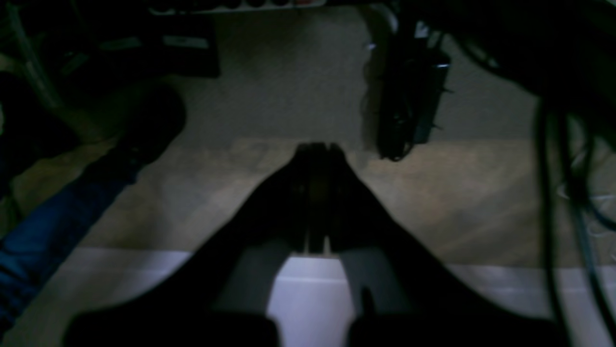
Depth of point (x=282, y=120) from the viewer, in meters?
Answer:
0.551 m.
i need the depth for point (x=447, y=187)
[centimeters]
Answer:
62.1 cm.
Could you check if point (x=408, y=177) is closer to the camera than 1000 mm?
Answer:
Yes.
